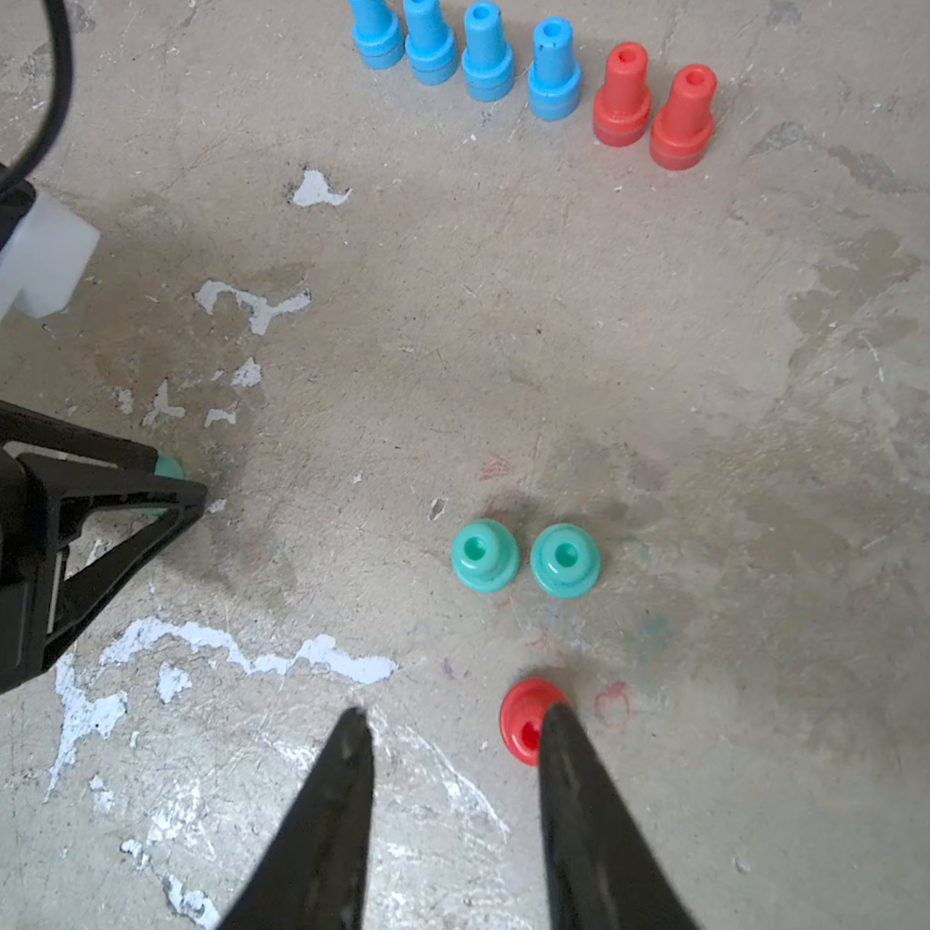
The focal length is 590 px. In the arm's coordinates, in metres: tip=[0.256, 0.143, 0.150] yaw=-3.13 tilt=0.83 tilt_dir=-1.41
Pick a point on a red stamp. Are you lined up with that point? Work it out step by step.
Red stamp: at (524, 710)
Where the gripper would land if lowered straight down: (510, 685)
Gap right in the picture ~ 0.005 m
Gap up in the picture ~ -0.006 m
Picture right, in the arm's axes = (cos(yaw), sin(yaw)) = (cos(-3.13), sin(-3.13)) = (-1.000, -0.012)
Picture up, in the arm's axes = (-sin(yaw), cos(yaw)) = (0.012, -1.000)
Move = gap right * picture right + gap up * picture up = 0.005 * (-1.000, -0.012) + (-0.006) * (0.012, -1.000) = (-0.005, 0.006) m
Target = tip + move = (0.256, 0.143) + (-0.005, 0.006) = (0.251, 0.149) m
Distance to move = sqrt((-0.005)**2 + 0.006**2) = 0.008 m
Lined up (within 0.02 m)? 0.008 < 0.02, so yes
